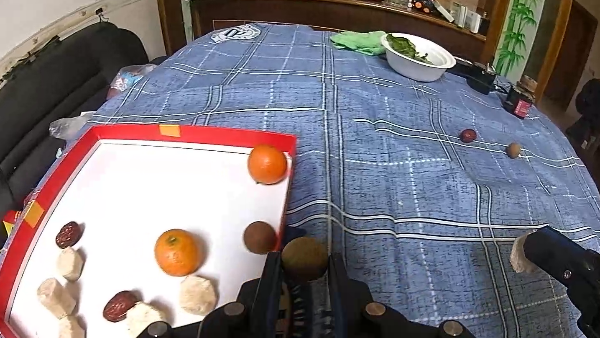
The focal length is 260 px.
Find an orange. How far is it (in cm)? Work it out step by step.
Pixel: (266, 164)
Edges: (247, 164), (287, 164)
Apparent size = 287 − 247 = 40 px
Real size ≈ 3.1 cm
Distance from the camera = focal length × real size ÷ apparent size = 260 × 3.1 ÷ 40 = 20.1 cm
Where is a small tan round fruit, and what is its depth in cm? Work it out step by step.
Pixel: (303, 256)
Edges: (297, 238), (312, 280)
Apparent size = √((312 − 297)² + (280 − 238)²) = 45 px
Real size ≈ 2.0 cm
Distance from the camera = focal length × real size ÷ apparent size = 260 × 2.0 ÷ 45 = 11.6 cm
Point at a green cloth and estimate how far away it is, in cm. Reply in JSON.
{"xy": [366, 43], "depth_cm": 47.8}
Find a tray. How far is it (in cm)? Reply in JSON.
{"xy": [131, 183], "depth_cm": 20.5}
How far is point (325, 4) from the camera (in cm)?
65.9
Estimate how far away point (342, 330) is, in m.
0.073
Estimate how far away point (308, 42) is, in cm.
48.0
